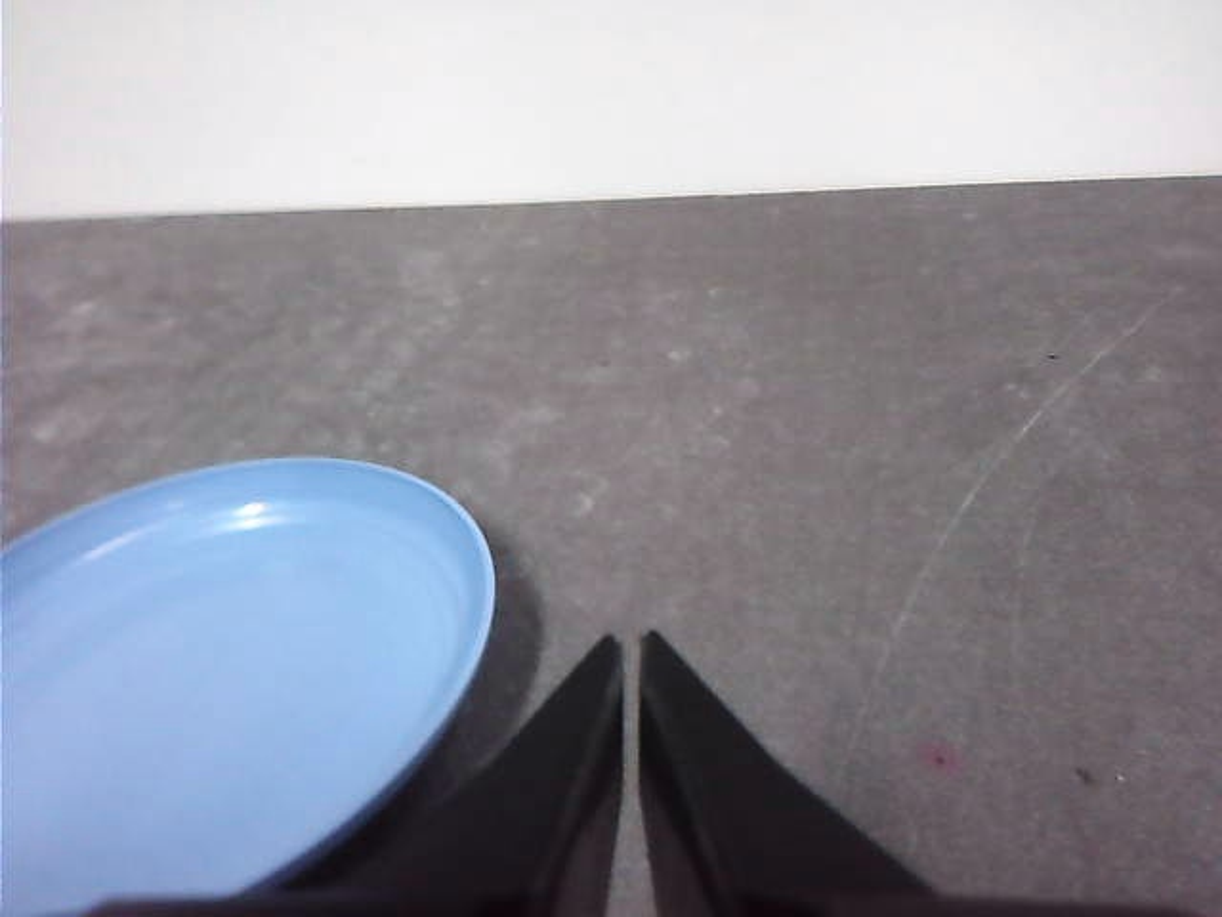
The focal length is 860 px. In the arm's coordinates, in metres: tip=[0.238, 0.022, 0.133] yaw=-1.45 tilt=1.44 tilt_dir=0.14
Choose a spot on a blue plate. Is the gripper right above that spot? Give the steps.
Blue plate: at (212, 669)
Where the gripper would land: below the image
Offset right in the image ≈ -0.153 m
Offset up in the image ≈ 0.127 m
Image right, in the arm's axes = (cos(yaw), sin(yaw)) = (cos(-1.45), sin(-1.45)) = (0.121, -0.993)
Image up, in the arm's axes = (-sin(yaw), cos(yaw)) = (0.993, 0.121)
Move = offset right × image right + offset up × image up = -0.153 × (0.121, -0.993) + 0.127 × (0.993, 0.121) = (0.108, 0.167) m
New position = tip + move = (0.238, 0.022) + (0.108, 0.167) = (0.346, 0.189) m
Length of the move = √(0.108² + 0.167²) = 0.199 m
Lined up (within 0.02 m)? 0.199 ≥ 0.02, so no
